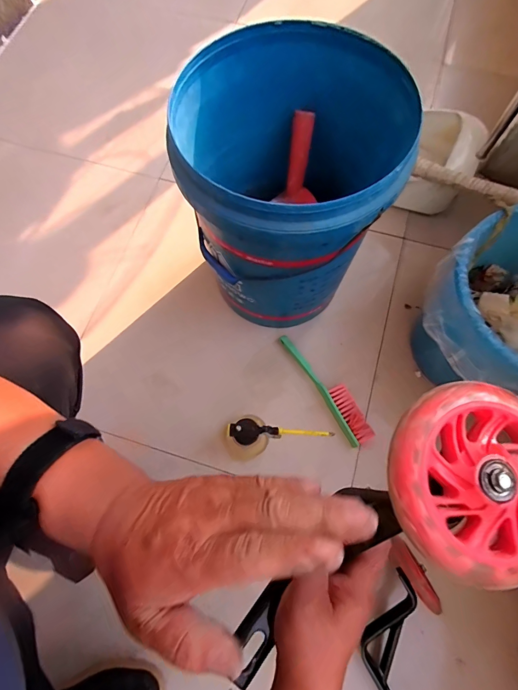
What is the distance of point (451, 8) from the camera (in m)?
1.06

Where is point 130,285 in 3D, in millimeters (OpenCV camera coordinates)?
(-281, -129, 760)

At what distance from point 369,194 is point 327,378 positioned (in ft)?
1.29

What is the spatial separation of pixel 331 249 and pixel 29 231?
0.72 m

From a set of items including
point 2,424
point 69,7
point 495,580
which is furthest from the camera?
point 69,7

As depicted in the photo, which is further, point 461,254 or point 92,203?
point 92,203

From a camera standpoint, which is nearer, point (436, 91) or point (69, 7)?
point (436, 91)

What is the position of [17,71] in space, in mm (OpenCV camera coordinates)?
(-661, -749, 966)

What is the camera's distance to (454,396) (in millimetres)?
205

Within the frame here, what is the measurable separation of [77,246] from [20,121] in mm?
418

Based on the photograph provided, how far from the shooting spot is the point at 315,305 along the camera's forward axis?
65.1 cm

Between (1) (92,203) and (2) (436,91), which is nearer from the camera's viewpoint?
(1) (92,203)

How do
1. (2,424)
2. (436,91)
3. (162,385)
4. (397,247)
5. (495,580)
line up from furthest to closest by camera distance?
(436,91)
(397,247)
(162,385)
(2,424)
(495,580)

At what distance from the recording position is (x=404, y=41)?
39.82 inches

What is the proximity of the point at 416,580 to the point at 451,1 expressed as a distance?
1.51 metres

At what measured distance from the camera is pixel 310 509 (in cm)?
18.6

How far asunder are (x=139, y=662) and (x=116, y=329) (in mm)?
586

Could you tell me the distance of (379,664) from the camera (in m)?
0.52

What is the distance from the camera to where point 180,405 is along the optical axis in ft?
2.37

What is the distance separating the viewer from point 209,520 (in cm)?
19.3

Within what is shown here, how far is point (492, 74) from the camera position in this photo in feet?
3.19

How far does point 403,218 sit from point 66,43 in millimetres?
1105

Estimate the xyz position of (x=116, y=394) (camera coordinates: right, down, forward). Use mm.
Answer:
(-297, 105, 712)
